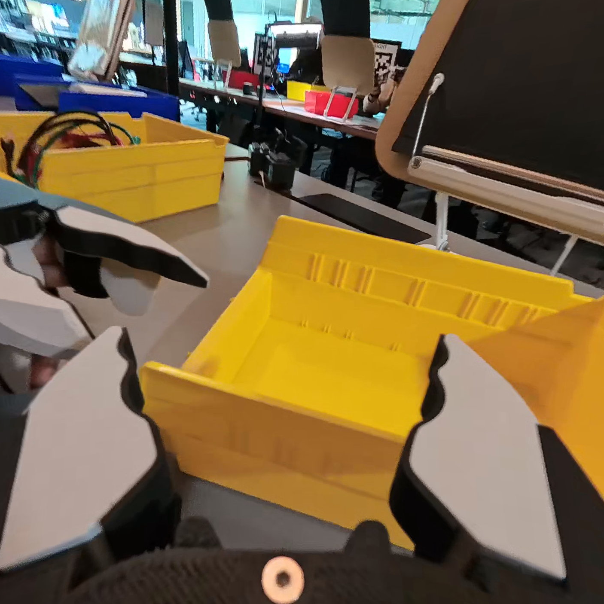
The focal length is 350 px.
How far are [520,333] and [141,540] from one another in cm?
33.1

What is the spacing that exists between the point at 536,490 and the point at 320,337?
27.7 centimetres

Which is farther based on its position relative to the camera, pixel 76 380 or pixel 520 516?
pixel 76 380

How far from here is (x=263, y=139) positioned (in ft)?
7.950

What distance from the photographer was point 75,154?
0.391 meters

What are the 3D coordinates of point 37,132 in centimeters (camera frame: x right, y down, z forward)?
(-37.9, -23.5, 50.4)

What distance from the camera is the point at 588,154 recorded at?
339mm

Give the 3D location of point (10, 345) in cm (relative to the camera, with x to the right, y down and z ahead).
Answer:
(-11.1, 1.7, 12.3)

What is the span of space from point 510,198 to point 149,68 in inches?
171.21

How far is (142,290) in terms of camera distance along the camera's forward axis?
0.218 metres

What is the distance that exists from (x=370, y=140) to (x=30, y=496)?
2.215m

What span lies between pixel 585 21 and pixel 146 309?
455 millimetres

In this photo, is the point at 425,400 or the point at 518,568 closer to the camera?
the point at 518,568

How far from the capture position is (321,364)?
12.17 inches

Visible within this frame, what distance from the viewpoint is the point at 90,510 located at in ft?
0.185

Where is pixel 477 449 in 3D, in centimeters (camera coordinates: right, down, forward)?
(3.8, 3.3, 7.5)

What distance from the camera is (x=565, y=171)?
0.346 meters

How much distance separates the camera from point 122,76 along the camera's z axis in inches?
138.74

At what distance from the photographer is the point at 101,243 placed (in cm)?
19.2

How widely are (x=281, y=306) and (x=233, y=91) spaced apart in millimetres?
2716
